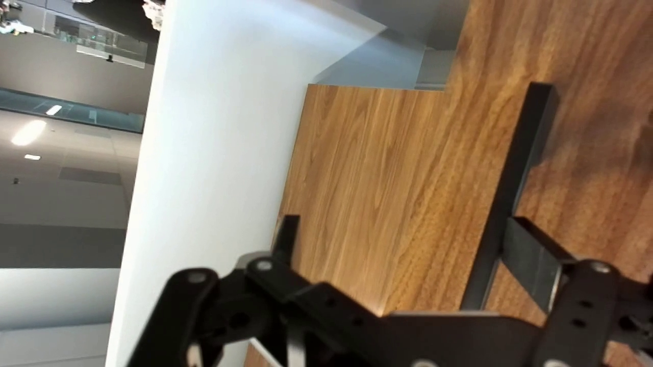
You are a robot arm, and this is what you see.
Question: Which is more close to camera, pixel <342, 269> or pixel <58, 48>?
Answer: pixel <342, 269>

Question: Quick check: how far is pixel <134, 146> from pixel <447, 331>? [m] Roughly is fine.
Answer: 5.91

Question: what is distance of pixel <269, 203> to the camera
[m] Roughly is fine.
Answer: 0.92

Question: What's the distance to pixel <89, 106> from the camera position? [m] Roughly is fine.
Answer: 5.90

